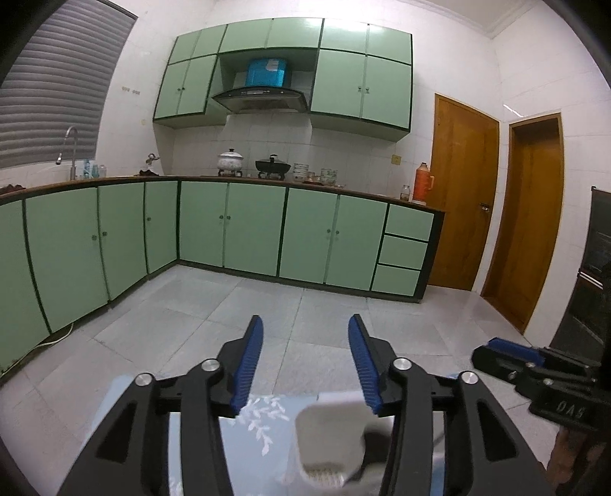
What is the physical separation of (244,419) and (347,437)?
14.5 centimetres

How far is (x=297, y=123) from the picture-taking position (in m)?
1.940

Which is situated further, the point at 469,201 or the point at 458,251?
the point at 458,251

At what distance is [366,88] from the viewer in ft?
4.586

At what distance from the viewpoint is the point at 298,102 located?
1.616 metres

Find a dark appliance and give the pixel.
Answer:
[592, 286]

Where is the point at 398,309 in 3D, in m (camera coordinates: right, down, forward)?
(0.706, 0.379, 1.660)

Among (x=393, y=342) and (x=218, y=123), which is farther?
(x=218, y=123)

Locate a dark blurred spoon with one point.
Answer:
(372, 454)

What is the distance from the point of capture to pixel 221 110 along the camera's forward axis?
1811mm

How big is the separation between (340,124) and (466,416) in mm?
2053

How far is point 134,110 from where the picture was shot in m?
1.338

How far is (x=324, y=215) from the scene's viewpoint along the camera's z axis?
1646 mm

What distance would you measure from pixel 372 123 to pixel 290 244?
1135 mm

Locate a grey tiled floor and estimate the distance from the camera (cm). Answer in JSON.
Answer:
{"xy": [267, 305], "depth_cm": 149.8}

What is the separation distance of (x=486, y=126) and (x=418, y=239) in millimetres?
1717

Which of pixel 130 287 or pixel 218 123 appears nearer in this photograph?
pixel 130 287

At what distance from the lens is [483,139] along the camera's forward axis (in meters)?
1.719

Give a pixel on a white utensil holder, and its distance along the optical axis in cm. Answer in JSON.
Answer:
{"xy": [328, 439], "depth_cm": 13.7}

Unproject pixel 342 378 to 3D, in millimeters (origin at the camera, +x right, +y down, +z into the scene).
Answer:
(168, 540, 956)

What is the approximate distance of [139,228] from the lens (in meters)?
1.296
